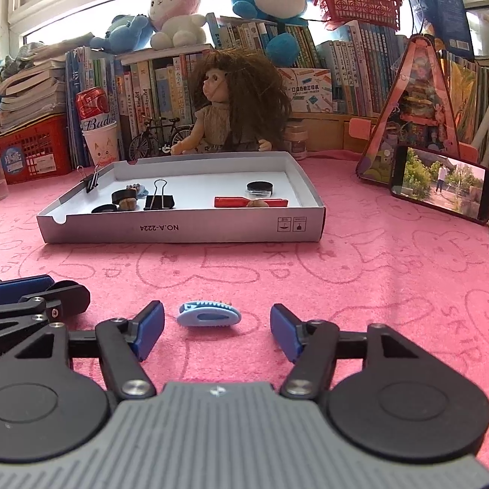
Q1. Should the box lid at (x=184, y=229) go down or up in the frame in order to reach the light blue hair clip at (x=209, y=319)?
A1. Down.

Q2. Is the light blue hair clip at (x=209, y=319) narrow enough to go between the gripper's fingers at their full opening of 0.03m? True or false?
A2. True.

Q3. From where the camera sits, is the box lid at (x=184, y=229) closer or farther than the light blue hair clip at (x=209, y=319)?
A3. Farther.

